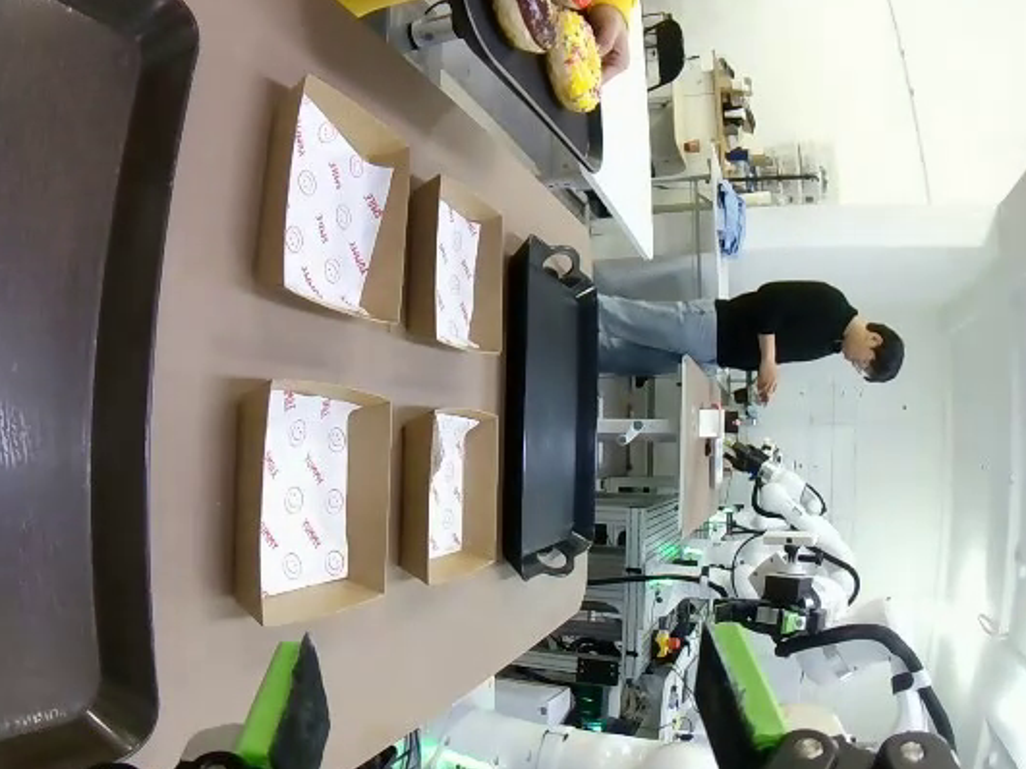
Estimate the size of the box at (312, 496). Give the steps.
Actual size ≈ 15.6 cm
Opposite edges: (309, 618), (316, 382)
Size in pixels = √((316 - 309)² + (618 - 382)²) = 236 px
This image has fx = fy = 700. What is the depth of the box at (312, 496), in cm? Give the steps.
Distance = focal length · actual size / size in pixels = 700 · 15.6 / 236 = 46.3 cm
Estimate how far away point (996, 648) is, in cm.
338.3
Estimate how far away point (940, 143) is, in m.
3.79
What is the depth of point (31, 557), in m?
0.26
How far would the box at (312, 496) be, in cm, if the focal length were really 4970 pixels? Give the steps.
Distance = focal length · actual size / size in pixels = 4970 · 15.6 / 236 = 328.5 cm
